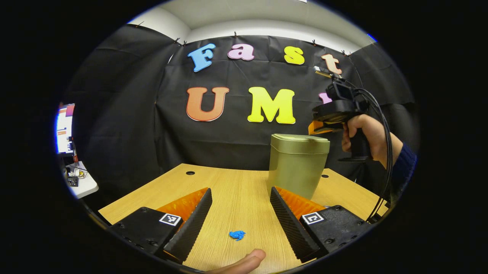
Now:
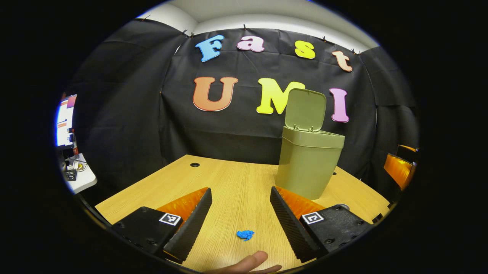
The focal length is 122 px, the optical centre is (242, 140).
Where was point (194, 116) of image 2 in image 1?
[188, 126]
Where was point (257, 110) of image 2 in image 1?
[248, 119]
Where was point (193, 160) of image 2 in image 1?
[189, 169]
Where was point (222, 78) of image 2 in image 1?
[213, 89]
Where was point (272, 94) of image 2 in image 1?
[262, 103]
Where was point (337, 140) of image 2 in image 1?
[325, 145]
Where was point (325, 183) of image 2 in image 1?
[315, 186]
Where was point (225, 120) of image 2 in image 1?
[217, 130]
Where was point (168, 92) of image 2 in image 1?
[162, 103]
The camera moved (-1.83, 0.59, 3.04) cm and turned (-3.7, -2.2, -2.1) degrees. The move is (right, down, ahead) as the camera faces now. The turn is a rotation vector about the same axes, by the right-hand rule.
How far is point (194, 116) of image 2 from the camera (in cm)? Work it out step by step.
Same point in image 1: (188, 126)
Lens distortion: too large to triangulate
Depth ≈ 71.8 cm
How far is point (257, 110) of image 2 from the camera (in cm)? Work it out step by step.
Same point in image 1: (248, 119)
Lens distortion: small
Without the rotation = (248, 119) rotated by (3.7, 2.2, 2.1) degrees = (254, 111)
Shift in x = 254 - 257 = -3 px, too small to triangulate
Depth ≈ 74.1 cm
